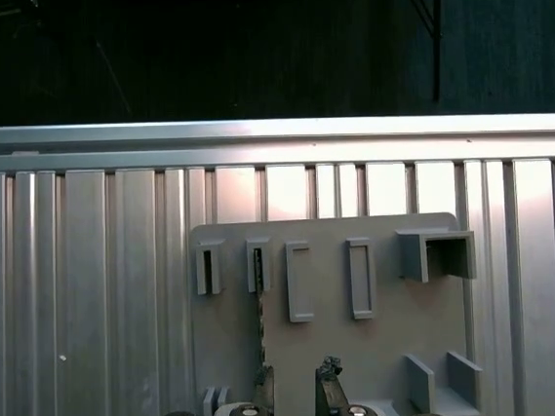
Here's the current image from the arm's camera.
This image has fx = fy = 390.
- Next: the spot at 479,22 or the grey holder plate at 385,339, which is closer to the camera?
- the grey holder plate at 385,339
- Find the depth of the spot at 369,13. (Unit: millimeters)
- 1159 mm
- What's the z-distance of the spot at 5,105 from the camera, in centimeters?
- 110.0 cm
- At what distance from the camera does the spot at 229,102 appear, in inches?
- 44.2 in
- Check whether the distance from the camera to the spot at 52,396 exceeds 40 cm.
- no
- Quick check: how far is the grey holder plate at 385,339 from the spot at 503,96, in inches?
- 44.7 in
